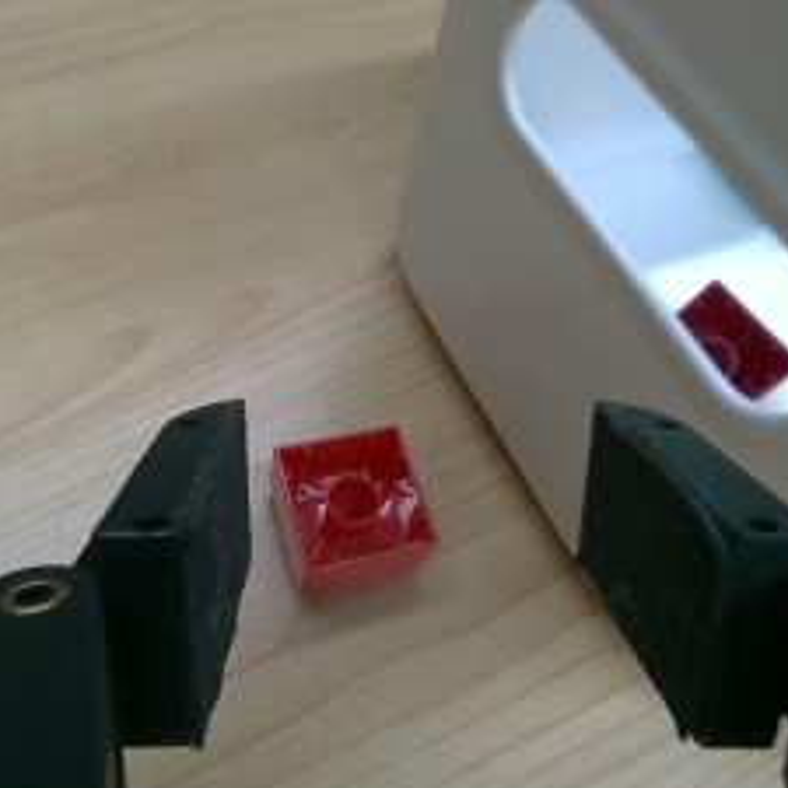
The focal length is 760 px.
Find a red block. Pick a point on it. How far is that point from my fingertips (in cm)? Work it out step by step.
Where the fingertips would meet: at (408, 471), depth ~ 11.4 cm
Red block: at (355, 523), depth ~ 17.1 cm
Ahead = object depth - fingertip depth = 17.1 - 11.4 = 5.7 cm
Right of the fingertips ~ -0.7 cm
Down from the fingertips ~ 1.5 cm
Total distance = sqrt(ahead**2 + right**2 + down**2) = sqrt(5.7**2 + (-0.7)**2 + 1.5**2) = 5.9 cm
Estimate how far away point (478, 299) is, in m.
0.186
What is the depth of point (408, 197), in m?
0.202
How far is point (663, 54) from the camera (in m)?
0.110
